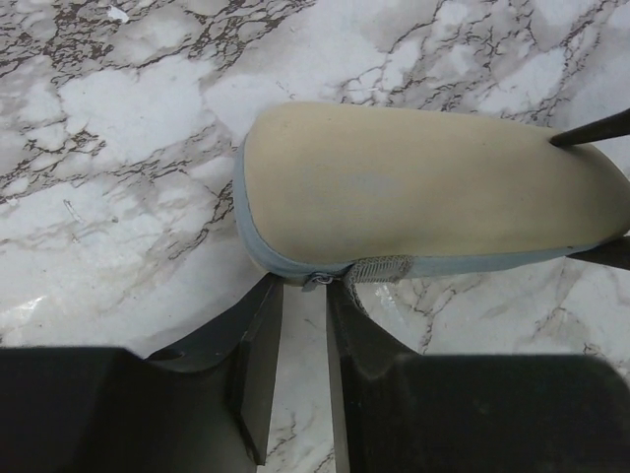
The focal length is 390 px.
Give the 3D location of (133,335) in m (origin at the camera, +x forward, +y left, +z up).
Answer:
(0.167, 0.080, -0.041)

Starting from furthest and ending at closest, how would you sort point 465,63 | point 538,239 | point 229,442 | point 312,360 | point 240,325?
point 465,63 > point 312,360 > point 538,239 > point 240,325 > point 229,442

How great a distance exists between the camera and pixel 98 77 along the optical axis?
164 mm

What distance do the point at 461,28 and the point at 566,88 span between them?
0.082 meters

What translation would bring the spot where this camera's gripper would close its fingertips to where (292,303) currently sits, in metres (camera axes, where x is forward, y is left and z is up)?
(0.038, 0.006, -0.011)

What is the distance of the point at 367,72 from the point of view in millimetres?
201

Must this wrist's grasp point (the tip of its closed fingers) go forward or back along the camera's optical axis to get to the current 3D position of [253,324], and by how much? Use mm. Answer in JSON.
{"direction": "back", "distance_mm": 53}

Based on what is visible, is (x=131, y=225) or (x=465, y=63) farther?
(x=465, y=63)

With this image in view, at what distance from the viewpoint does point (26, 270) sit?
0.511 feet

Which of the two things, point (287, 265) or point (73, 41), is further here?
point (73, 41)

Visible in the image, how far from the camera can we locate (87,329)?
16.2cm

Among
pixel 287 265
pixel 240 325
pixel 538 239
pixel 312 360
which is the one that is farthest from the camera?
pixel 312 360

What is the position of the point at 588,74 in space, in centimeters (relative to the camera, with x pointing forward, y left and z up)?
(24.5, -17.4, 10.7)

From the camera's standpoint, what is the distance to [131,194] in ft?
0.549

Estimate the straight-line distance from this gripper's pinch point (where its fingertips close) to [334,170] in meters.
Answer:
0.047

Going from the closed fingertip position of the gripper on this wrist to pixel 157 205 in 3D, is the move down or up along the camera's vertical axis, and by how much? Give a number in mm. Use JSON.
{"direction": "up", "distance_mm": 35}

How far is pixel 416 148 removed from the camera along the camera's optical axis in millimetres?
146

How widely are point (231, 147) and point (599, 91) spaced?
0.787 feet

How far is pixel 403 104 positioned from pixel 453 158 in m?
0.071

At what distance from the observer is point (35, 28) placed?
0.158 metres

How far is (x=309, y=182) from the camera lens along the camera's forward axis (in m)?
0.133

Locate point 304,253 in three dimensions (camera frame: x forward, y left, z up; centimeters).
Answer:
(13.4, 0.5, -0.4)

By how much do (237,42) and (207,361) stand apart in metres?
0.163

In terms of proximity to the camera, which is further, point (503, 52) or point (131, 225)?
point (503, 52)

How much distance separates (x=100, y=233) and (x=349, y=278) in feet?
0.357

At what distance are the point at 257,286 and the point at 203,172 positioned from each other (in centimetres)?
7.4

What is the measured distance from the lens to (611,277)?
24.8 cm
